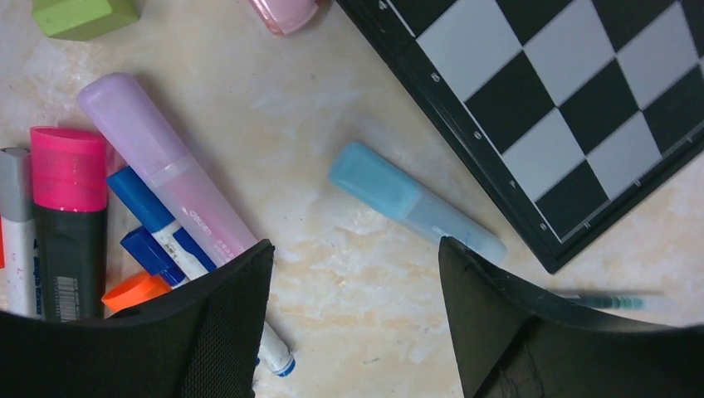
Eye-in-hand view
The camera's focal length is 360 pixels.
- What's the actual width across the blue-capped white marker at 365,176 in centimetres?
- Around 2.2 centimeters.
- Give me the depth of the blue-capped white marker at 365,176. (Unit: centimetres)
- Around 17.2 centimeters.
